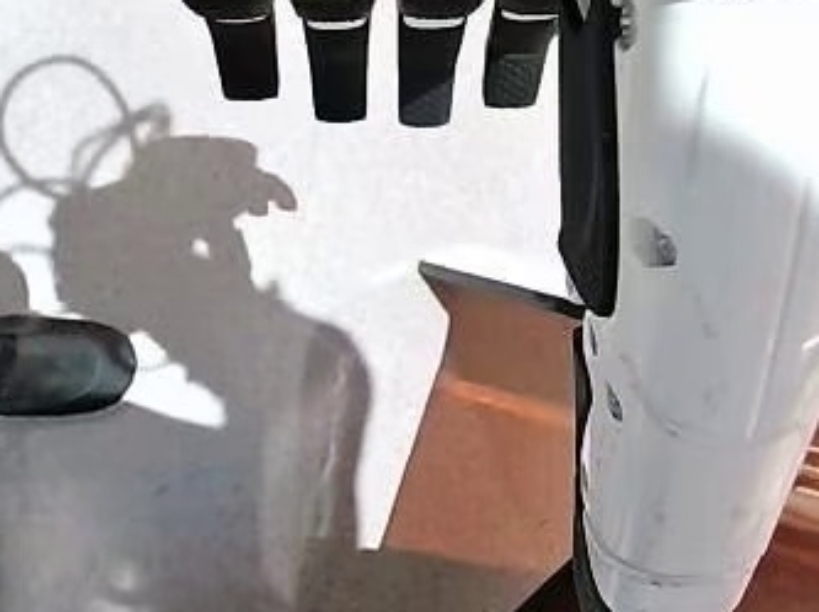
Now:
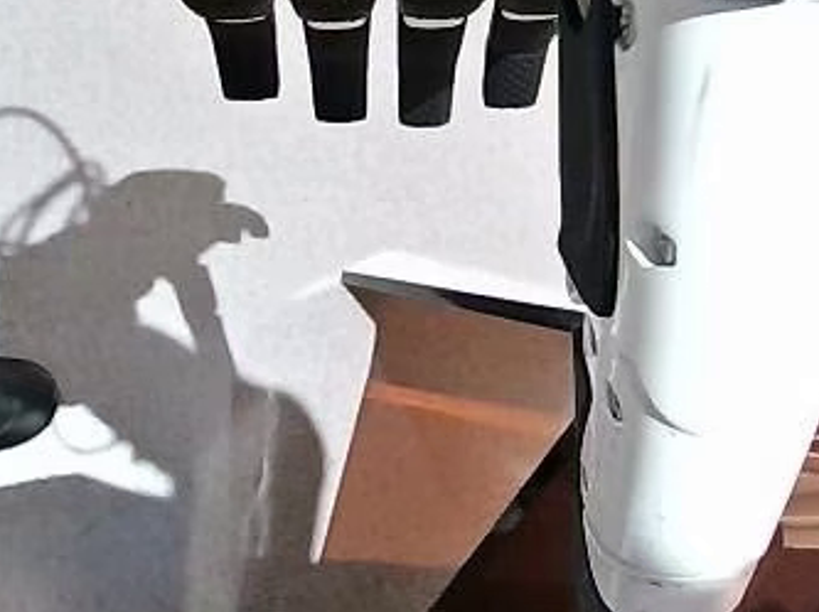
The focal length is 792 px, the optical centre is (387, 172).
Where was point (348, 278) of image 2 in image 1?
[424, 268]
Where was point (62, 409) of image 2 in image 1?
[138, 374]
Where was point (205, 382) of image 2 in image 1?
[277, 358]
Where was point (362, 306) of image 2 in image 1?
[437, 297]
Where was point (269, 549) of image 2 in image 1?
[331, 530]
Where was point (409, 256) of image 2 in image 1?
[489, 251]
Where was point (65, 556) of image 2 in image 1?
[134, 518]
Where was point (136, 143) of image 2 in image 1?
[226, 116]
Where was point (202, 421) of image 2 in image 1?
[274, 398]
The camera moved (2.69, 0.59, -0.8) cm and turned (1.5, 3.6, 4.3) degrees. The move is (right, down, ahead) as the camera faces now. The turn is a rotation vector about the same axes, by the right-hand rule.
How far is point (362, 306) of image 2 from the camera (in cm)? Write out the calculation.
Same point in image 1: (437, 297)
Lens distortion: small
Without the rotation = (437, 297) rotated by (-1.5, -3.6, -4.3) degrees = (397, 316)
Disparity in x = 397 - 362 = 35 px
Pixels from centre = 397 - 387 = 10 px
Depth = (focal length * move right - pixels from centre * move ahead) / disparity = (792 * 2.69 - 10 * (-0.8)) / 35 = (2130.48 - (-8)) / 35 = 2138.48 / 35 = 61.1 cm
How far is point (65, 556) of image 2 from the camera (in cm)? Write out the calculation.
Same point in image 1: (134, 518)
Lens distortion: small
Without the rotation = (134, 518) rotated by (-1.5, -3.6, -4.3) degrees = (103, 571)
Disparity in x = 103 - 65 = 38 px
Pixels from centre = 103 - 387 = -284 px
Depth = (focal length * move right - pixels from centre * move ahead) / disparity = (792 * 2.69 - (-284) * (-0.8)) / 38 = (2130.48 - 227.2) / 38 = 1903.28 / 38 = 50.1 cm
